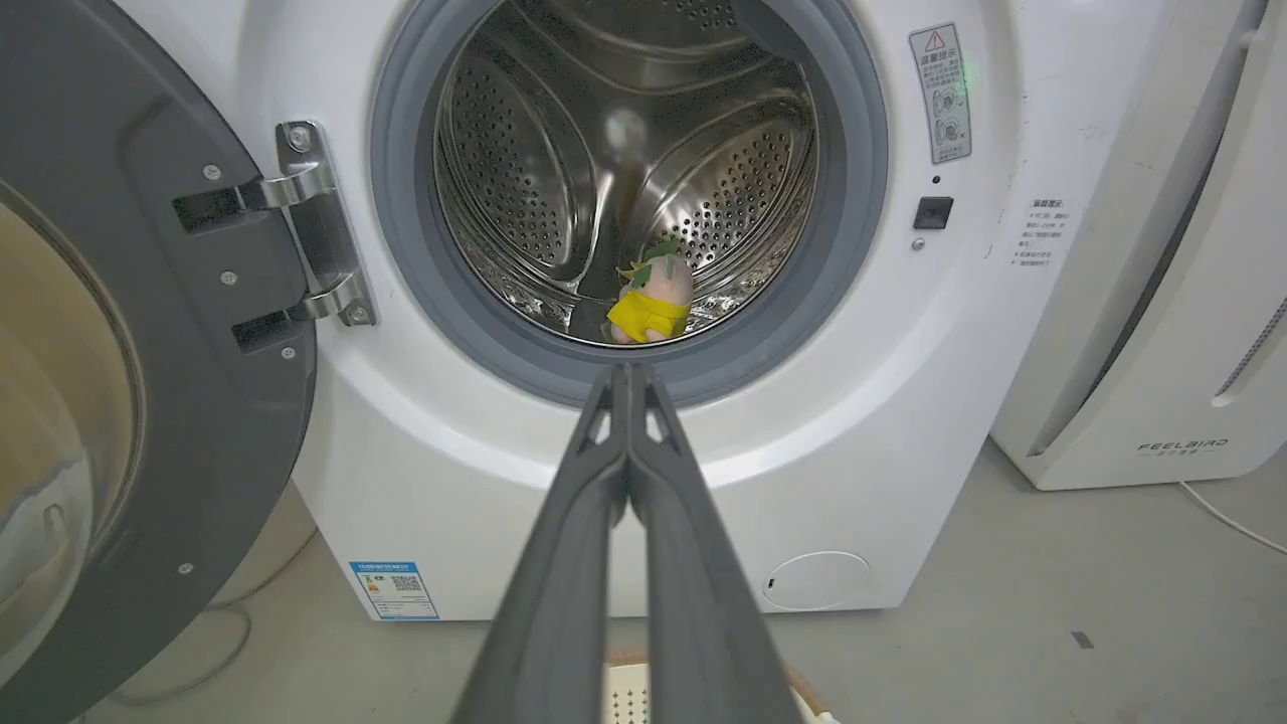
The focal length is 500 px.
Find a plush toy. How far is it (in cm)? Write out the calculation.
Location: (655, 300)
Endpoints: (620, 292), (692, 292)
Size in pixels = 692 − 620 = 72 px
Real size ≈ 8.1 cm
Distance = focal length × real size / size in pixels = 500 × 8.1 / 72 = 56.2 cm
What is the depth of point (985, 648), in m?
0.544
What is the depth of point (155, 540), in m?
0.290
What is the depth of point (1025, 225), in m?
0.319
